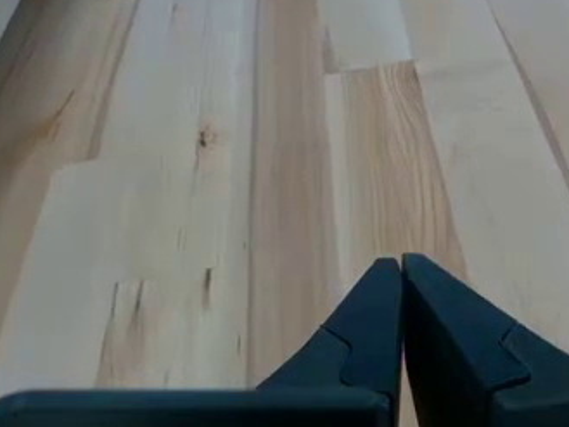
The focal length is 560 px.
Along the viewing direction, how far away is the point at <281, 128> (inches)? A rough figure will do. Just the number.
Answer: 10
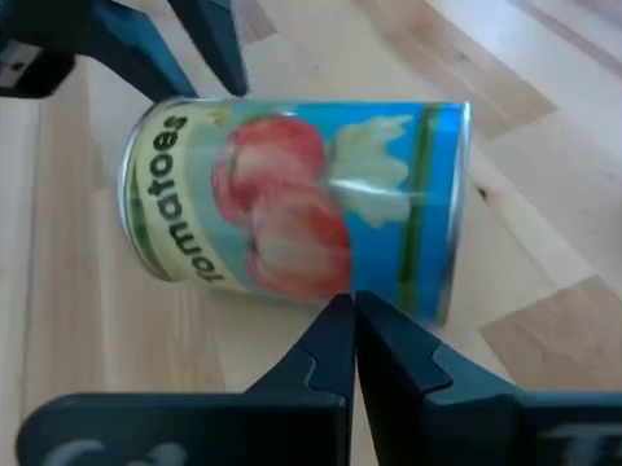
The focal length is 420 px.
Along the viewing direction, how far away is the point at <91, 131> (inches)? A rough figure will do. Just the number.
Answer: 10
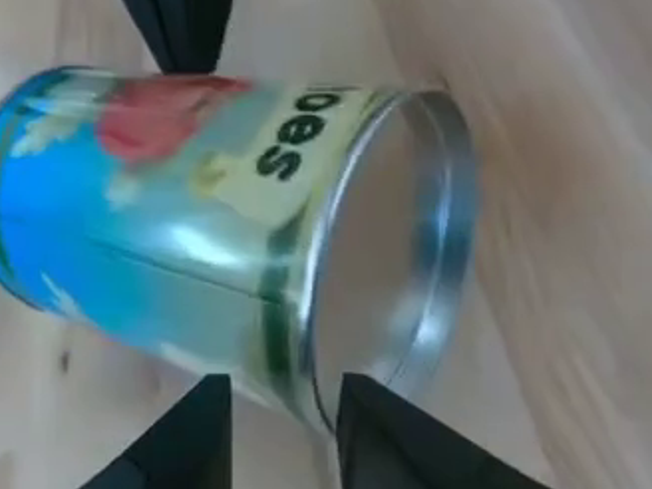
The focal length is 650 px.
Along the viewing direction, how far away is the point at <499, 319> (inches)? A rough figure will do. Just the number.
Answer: 6
